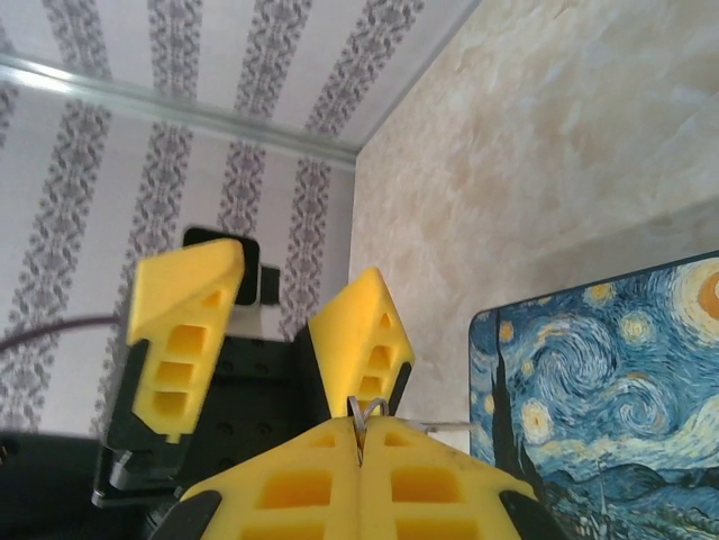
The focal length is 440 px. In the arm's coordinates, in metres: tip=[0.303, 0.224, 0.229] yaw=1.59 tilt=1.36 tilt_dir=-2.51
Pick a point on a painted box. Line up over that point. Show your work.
Painted box: pixel (608, 383)
Spot straight below the gripper: right of the image
Error right in the image ≈ -0.052 m
Error up in the image ≈ 0.035 m
Image right, in the arm's axes = (cos(yaw), sin(yaw)) = (cos(1.59), sin(1.59)) = (-0.019, 1.000)
Image up, in the arm's axes = (-sin(yaw), cos(yaw)) = (-1.000, -0.019)
Move = error right × image right + error up × image up = -0.052 × (-0.019, 1.000) + 0.035 × (-1.000, -0.019) = (-0.034, -0.053) m
Target = tip + move = (0.303, 0.224) + (-0.034, -0.053) = (0.269, 0.171) m
Distance to move = √((-0.034)² + (-0.053)²) = 0.063 m
Lined up to begin with (within 0.02 m)? 0.063 ≥ 0.02, so no
